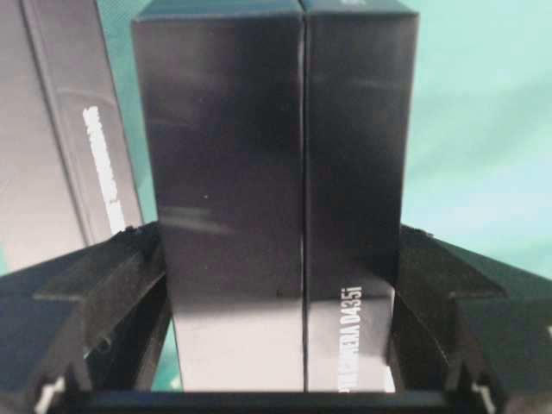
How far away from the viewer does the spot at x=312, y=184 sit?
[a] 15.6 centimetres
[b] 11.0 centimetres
[b]
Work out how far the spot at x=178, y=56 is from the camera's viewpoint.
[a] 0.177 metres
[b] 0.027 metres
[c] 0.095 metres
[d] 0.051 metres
[c]
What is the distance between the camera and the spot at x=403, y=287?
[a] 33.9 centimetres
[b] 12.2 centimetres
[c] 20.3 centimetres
[b]
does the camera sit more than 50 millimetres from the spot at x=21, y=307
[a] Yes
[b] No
[a]
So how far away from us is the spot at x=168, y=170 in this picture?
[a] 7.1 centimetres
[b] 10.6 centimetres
[b]
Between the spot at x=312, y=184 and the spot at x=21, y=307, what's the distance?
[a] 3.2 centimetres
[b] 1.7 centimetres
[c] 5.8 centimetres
[c]
